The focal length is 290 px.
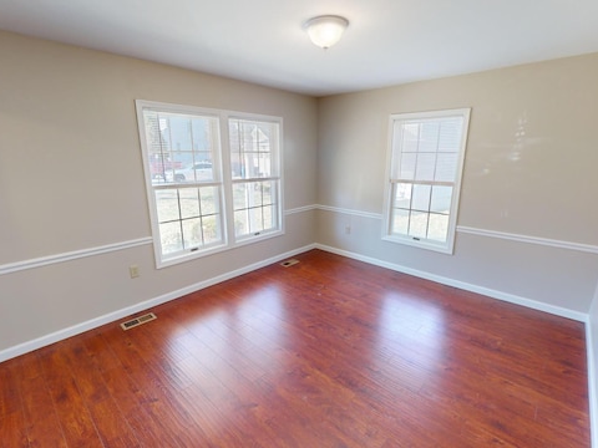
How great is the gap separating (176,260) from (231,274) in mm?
770

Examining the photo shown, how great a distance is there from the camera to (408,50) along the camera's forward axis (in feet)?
7.62

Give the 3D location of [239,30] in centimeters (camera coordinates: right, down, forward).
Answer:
(-40, -131, 198)

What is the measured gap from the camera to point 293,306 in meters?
3.03

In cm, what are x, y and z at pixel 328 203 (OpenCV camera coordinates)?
(46, -32, 456)

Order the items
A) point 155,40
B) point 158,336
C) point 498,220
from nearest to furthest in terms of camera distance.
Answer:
point 155,40, point 158,336, point 498,220

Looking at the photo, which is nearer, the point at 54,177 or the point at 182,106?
the point at 54,177

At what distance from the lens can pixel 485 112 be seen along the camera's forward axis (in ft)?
9.56

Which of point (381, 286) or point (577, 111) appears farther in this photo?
point (381, 286)

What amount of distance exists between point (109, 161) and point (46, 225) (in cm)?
69

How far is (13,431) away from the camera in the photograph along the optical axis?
5.52ft

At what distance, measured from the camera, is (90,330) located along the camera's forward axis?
261 cm

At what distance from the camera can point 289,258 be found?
4.44 meters

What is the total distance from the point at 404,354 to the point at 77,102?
324 centimetres

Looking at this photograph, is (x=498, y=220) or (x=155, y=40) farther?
(x=498, y=220)

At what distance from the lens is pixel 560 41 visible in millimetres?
2108

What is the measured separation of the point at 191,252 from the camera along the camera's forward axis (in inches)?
130

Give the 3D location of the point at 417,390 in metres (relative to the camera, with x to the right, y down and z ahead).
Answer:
(0.80, 1.12, 1.96)

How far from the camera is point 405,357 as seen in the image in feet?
7.45

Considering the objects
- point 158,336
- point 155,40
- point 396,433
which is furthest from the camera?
point 158,336

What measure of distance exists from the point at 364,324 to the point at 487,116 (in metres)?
2.39

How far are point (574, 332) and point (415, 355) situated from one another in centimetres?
152

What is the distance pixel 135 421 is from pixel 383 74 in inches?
139
